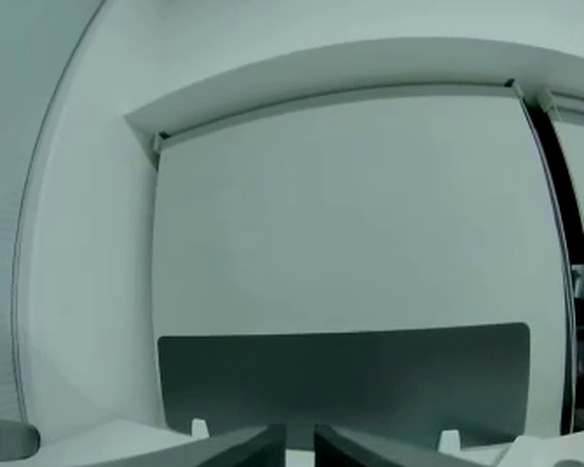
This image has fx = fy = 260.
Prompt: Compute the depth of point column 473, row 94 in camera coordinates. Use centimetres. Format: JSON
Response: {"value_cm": 74.3}

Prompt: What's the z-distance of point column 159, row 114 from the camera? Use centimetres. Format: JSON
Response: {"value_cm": 91.4}

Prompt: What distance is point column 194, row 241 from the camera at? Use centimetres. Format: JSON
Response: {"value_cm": 83.8}

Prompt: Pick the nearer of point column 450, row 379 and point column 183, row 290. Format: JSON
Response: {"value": "point column 450, row 379"}

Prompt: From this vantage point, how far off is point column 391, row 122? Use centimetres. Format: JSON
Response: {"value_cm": 77.9}

